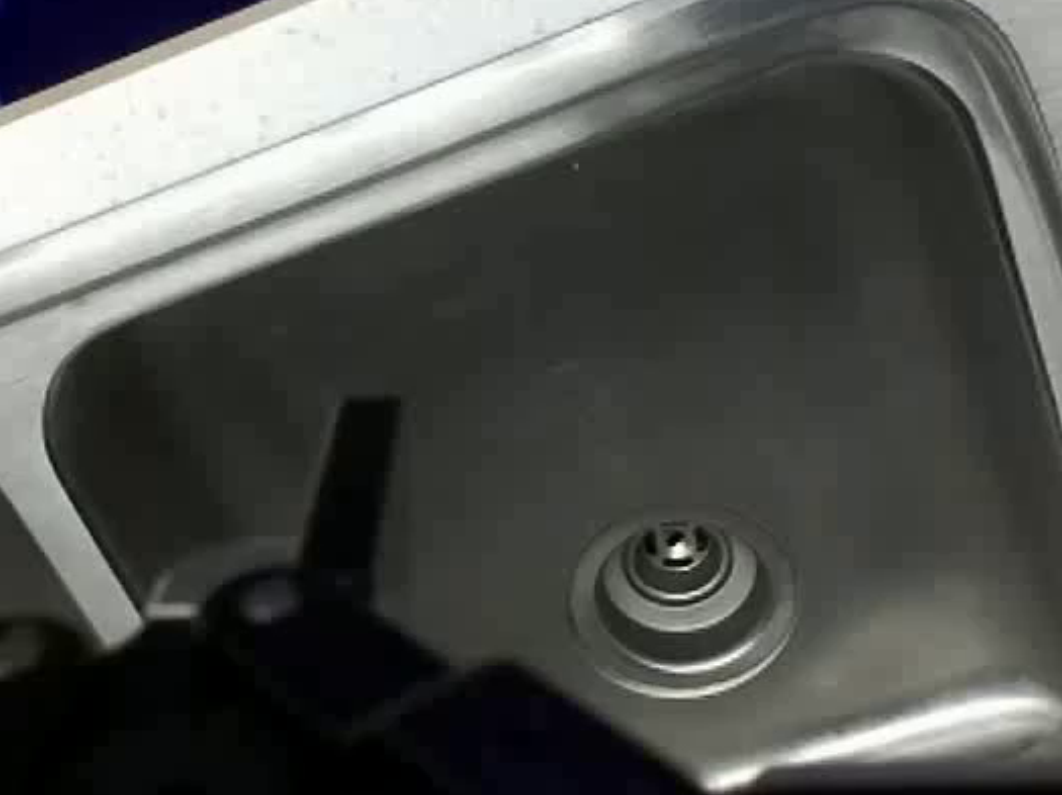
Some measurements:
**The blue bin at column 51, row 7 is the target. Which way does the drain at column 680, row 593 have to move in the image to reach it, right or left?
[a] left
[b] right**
a

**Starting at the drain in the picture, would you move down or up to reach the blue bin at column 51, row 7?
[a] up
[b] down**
a

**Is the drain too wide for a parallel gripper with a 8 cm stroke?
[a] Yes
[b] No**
a

